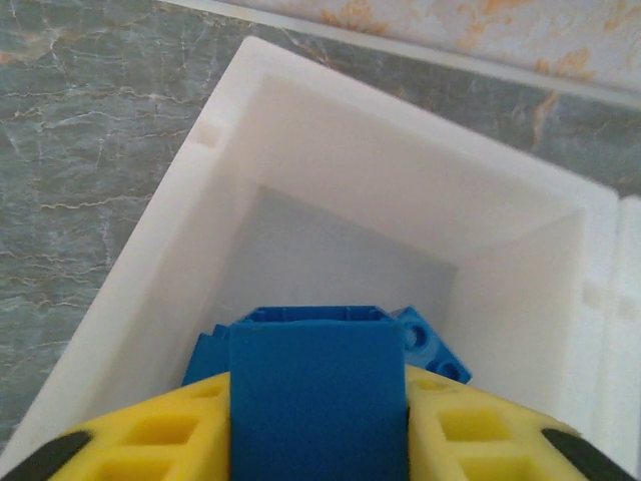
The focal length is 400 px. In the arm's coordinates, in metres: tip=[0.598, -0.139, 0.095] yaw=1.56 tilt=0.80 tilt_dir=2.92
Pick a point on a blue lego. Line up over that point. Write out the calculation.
Blue lego: at (318, 367)
Where the gripper would land: (320, 387)
Offset right in the picture ≈ -0.005 m
Offset up in the picture ≈ 0.005 m
Picture right, in the arm's axes = (cos(yaw), sin(yaw)) = (cos(1.56), sin(1.56)) = (0.011, 1.000)
Picture up, in the arm's axes = (-sin(yaw), cos(yaw)) = (-1.000, 0.011)
Move = offset right × picture right + offset up × picture up = -0.005 × (0.011, 1.000) + 0.005 × (-1.000, 0.011) = (-0.005, -0.005) m
Goal = tip + move = (0.598, -0.139) + (-0.005, -0.005) = (0.593, -0.144) m
Length of the move = √((-0.005)² + (-0.005)²) = 0.007 m
Lined up already (within 0.02 m)? 0.007 < 0.02, so yes
